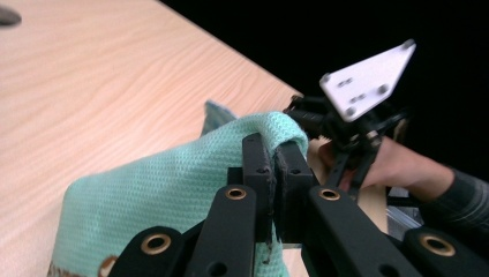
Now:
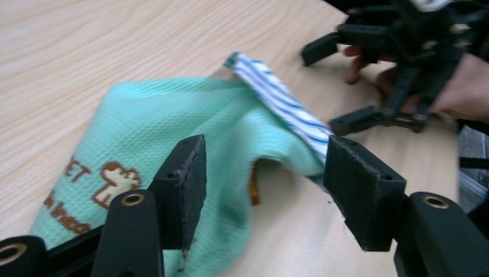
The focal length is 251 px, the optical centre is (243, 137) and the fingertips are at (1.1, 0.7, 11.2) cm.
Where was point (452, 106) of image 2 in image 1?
[377, 182]
